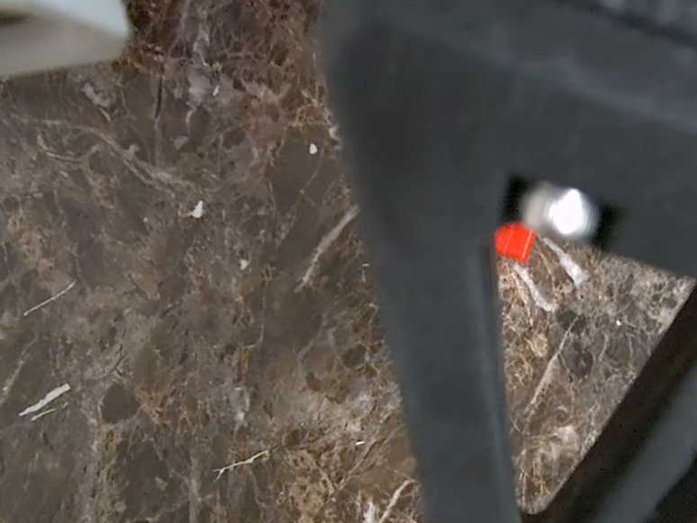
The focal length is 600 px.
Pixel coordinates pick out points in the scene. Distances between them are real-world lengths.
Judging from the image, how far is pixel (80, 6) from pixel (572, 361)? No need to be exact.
19 cm

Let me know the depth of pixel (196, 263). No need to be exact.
29 cm

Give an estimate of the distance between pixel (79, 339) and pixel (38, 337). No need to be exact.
2 cm

